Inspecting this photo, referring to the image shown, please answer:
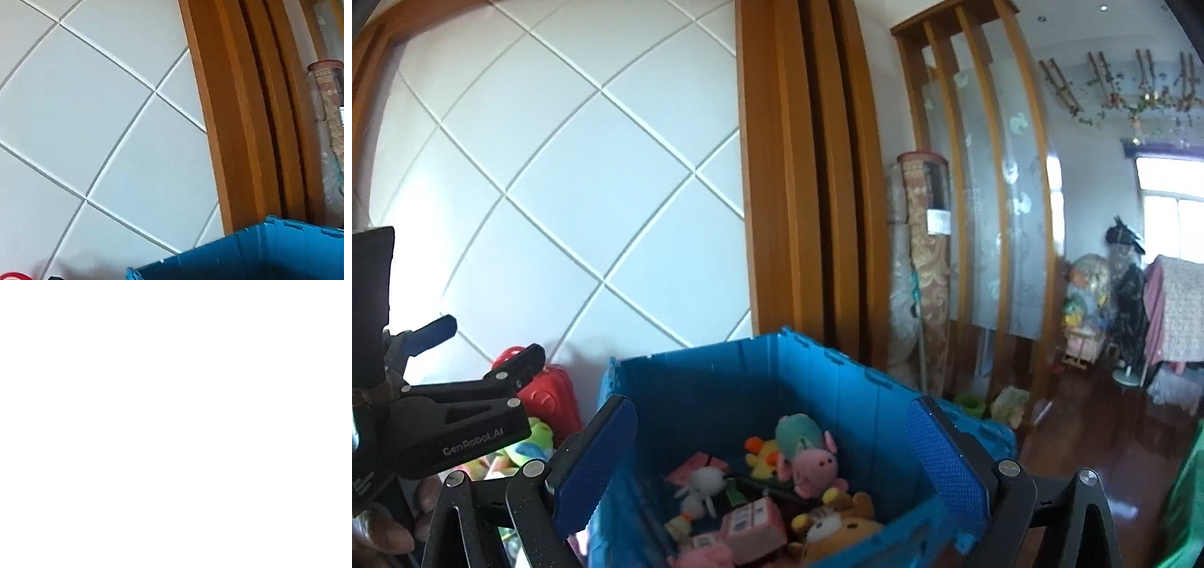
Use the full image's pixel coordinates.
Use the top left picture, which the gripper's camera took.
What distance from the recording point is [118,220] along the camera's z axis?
82.4 centimetres

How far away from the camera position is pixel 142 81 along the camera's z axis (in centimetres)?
91.7

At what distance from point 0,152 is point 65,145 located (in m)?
0.201

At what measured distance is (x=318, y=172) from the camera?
1065 mm

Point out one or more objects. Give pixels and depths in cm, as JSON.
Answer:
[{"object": "white panelled wall", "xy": [25, 121], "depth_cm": 74.0}, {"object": "rolled carpet", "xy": [342, 148], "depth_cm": 116.9}]

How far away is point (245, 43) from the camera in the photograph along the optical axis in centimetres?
93.8

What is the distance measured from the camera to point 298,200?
98.5 cm

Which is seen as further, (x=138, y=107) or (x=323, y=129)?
(x=323, y=129)

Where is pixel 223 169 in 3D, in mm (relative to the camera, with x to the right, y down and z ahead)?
(167, 91, 881)

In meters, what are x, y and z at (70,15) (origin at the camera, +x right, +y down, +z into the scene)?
(-0.334, -0.434, 0.830)

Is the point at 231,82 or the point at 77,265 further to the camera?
the point at 231,82

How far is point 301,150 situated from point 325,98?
0.387 m

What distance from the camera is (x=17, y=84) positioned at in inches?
29.08

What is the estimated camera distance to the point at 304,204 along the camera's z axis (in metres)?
1.011

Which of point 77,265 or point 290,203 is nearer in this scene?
point 77,265

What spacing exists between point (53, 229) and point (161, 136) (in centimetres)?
45.1

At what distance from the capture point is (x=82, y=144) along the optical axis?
2.649 ft

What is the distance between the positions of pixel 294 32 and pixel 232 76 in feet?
2.373
